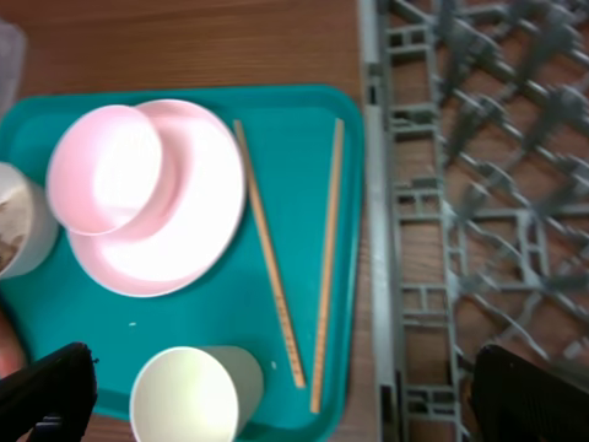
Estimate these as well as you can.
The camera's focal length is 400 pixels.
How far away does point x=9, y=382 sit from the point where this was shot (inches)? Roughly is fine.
Approx. 3 in.

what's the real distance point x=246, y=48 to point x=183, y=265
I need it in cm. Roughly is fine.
Approx. 22 cm.

